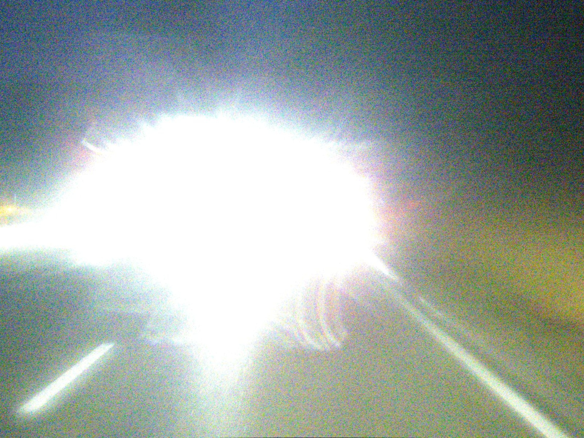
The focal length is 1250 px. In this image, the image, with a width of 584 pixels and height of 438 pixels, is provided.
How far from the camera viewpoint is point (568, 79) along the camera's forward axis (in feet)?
101

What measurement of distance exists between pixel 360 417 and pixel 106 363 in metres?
3.54

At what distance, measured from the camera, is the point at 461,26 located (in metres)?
38.7

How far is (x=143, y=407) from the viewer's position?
908 cm

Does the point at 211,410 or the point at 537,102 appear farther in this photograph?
the point at 537,102

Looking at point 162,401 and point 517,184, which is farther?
point 517,184

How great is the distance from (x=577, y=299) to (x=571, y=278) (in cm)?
103

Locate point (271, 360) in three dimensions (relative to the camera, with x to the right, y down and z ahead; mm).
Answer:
(-191, 1288, 11466)

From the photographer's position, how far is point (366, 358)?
11.9m

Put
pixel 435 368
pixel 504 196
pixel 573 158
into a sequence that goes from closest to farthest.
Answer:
1. pixel 435 368
2. pixel 573 158
3. pixel 504 196

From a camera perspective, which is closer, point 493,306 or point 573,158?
point 493,306

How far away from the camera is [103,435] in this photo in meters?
7.85

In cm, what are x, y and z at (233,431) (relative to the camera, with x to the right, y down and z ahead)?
(-39, 140, 830)

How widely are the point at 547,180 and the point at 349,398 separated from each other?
2318cm

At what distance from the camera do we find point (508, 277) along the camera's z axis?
20.2m

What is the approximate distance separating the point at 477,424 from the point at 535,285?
371 inches

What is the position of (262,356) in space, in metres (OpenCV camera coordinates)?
(-0.28, 1.30, 11.93)

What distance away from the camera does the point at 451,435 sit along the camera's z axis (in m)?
8.01

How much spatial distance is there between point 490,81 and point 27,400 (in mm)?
41304

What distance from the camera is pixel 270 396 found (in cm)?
930

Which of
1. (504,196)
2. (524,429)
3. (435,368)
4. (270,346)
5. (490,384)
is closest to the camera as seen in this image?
(524,429)

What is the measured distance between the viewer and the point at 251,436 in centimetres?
772

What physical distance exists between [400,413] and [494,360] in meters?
3.33
